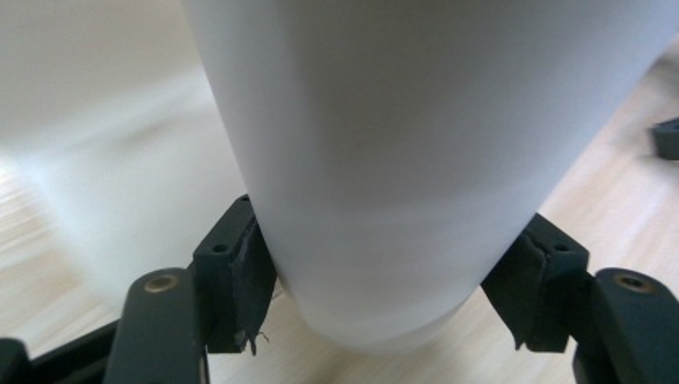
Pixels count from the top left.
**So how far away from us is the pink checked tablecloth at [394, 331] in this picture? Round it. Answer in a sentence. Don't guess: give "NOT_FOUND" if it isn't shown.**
NOT_FOUND

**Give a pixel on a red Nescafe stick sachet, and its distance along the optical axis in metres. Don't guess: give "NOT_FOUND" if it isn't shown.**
NOT_FOUND

